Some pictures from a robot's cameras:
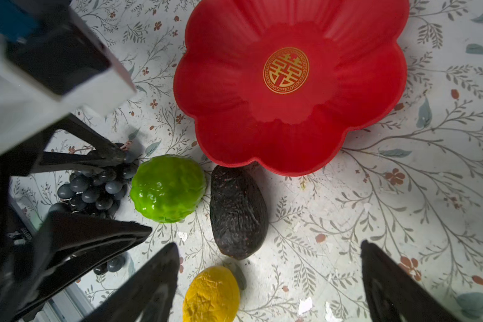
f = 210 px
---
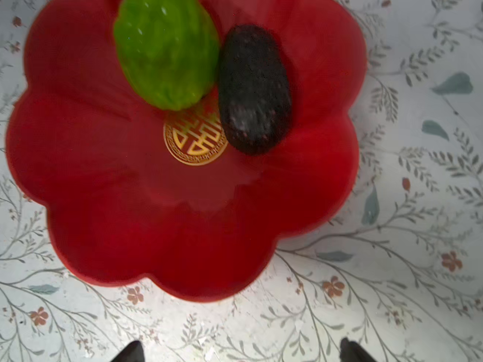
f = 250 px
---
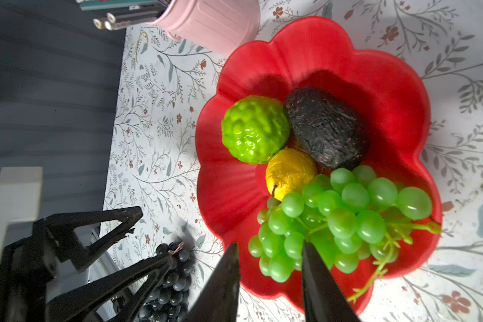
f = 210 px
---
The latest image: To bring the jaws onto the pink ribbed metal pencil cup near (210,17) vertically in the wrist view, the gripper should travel 4 in up.
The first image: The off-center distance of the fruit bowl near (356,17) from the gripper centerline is 4 in to the right.
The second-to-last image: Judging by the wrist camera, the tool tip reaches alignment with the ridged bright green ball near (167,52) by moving up.
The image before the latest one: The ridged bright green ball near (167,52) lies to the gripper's left.
